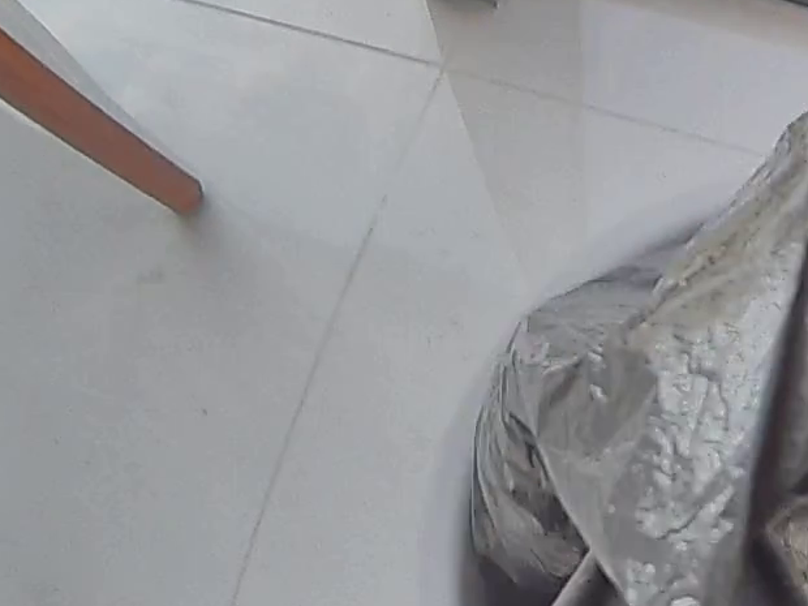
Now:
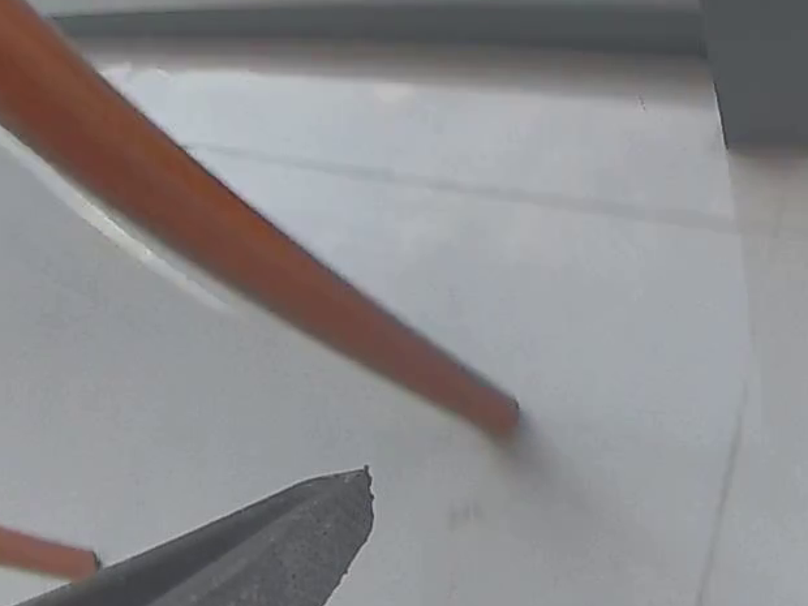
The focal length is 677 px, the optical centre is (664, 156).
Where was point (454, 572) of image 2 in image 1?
[134, 324]
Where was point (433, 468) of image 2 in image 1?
[130, 238]
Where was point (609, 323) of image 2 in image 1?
[290, 129]
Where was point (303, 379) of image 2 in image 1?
[42, 159]
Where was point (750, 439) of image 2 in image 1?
[379, 237]
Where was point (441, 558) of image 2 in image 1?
[126, 312]
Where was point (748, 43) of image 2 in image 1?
out of view
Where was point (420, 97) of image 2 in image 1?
out of view
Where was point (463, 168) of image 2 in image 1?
out of view
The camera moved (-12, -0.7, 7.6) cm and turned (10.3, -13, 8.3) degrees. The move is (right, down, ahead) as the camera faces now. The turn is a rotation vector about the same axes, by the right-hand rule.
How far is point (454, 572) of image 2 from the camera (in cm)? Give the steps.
Same point in image 1: (134, 324)
Lens distortion: too large to triangulate
Depth by eye ≈ 33.2 cm
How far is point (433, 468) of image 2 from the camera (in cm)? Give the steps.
Same point in image 1: (130, 238)
Lens distortion: too large to triangulate
Depth by eye ≈ 37.0 cm
